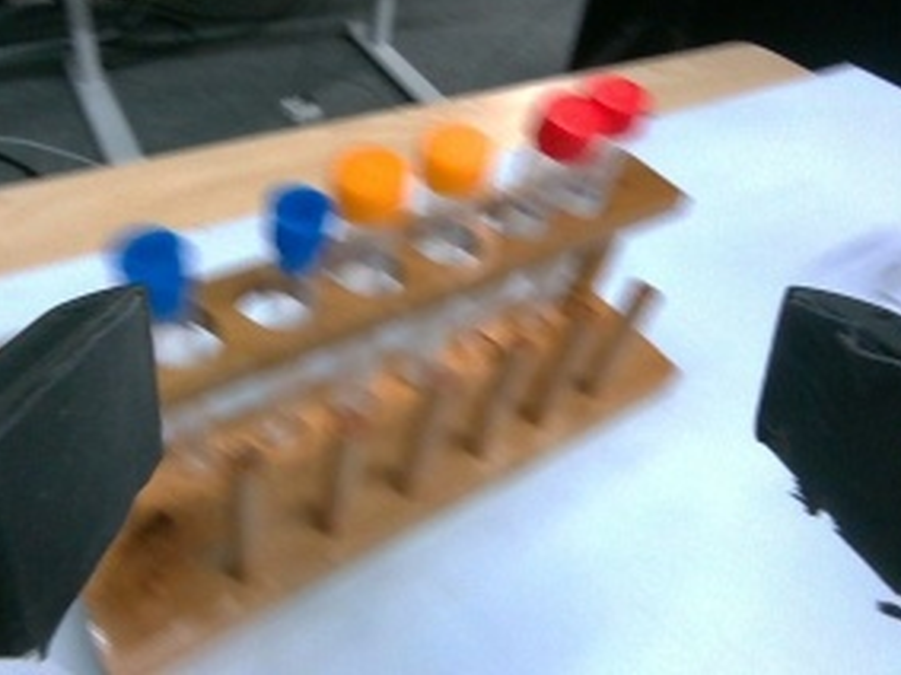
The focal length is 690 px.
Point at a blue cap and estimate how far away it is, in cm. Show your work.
Position in the image: (304, 205)
Edges: (302, 186), (302, 275)
Size in pixels = 275 - 186 = 89 px
Real size ≈ 2.2 cm
Depth = focal length * real size / size in pixels = 690 * 2.2 / 89 = 17.1 cm
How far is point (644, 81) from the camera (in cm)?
57.8
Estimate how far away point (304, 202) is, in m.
0.168
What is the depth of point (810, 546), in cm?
25.6
